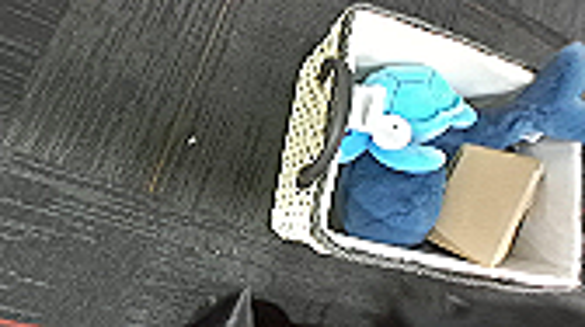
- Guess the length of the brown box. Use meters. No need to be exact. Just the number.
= 0.14
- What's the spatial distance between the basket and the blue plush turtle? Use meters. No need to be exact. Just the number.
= 0.14
